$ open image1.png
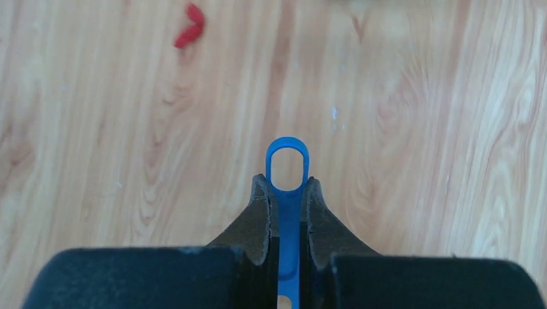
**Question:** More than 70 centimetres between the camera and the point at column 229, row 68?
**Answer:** No

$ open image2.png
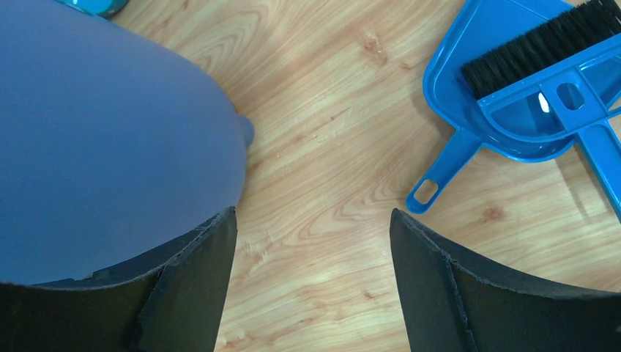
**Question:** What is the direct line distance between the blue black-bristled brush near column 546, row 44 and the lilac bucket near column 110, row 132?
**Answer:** About 28.5 centimetres apart.

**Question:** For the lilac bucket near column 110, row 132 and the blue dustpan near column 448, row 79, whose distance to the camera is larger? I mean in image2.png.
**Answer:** Looks like the blue dustpan.

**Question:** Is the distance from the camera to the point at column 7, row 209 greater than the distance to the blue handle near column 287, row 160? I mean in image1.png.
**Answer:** Yes

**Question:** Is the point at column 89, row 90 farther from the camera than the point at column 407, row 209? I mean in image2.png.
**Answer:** No

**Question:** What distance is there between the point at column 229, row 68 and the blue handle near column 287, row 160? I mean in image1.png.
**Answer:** 10.0 centimetres or so.

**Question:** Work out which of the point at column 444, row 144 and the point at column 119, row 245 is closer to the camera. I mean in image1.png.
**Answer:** Should be the point at column 444, row 144.

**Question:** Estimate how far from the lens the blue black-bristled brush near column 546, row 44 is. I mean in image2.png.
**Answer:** 22.3 centimetres, roughly.

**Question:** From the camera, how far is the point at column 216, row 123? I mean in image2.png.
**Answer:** The depth is 25.9 centimetres.

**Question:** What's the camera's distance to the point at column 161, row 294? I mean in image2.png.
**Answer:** Depth: 7.4 centimetres.

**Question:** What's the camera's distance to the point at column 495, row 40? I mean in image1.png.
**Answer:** Roughly 23.3 centimetres from the viewpoint.

